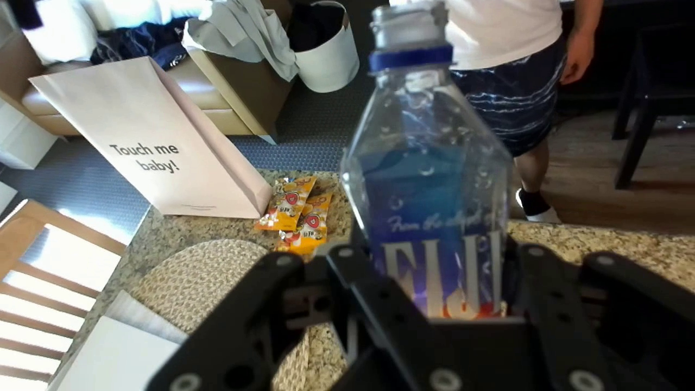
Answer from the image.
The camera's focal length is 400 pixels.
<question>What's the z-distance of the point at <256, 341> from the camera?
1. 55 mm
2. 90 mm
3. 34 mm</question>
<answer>2</answer>
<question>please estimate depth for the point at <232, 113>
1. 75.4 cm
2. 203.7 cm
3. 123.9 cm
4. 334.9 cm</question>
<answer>2</answer>
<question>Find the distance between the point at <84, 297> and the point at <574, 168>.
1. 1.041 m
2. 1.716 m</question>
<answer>2</answer>
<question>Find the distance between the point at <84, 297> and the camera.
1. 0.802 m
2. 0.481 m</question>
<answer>1</answer>
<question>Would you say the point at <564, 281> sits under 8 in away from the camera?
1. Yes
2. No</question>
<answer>1</answer>
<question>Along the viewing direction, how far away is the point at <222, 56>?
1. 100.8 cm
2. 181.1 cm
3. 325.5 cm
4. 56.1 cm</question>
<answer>2</answer>
